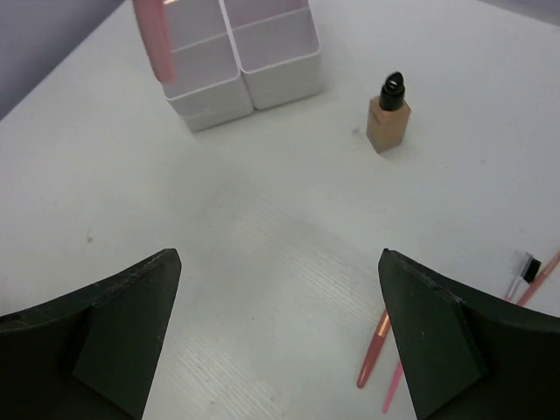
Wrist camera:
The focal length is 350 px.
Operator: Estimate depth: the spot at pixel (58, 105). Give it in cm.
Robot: roughly 52.3 cm
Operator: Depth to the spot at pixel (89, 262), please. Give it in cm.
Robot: roughly 41.6 cm
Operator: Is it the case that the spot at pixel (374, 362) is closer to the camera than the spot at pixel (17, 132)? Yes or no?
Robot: yes
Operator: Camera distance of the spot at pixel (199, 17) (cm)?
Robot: roughly 41.1 cm
